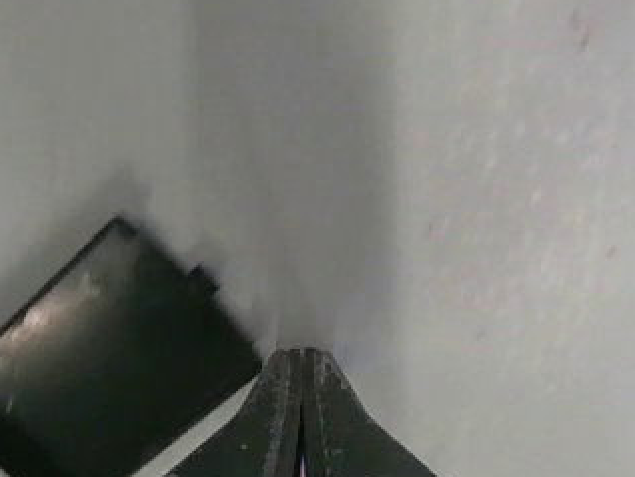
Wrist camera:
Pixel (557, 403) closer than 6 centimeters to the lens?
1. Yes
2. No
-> 2
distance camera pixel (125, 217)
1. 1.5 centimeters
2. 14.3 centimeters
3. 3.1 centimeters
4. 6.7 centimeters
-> 2
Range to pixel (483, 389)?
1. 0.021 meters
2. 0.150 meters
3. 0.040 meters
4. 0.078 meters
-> 2
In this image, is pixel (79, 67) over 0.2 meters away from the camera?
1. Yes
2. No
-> 2
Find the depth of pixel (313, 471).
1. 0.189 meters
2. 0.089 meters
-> 2
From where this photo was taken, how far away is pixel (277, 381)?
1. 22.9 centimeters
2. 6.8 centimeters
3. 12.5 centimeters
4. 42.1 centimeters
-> 3
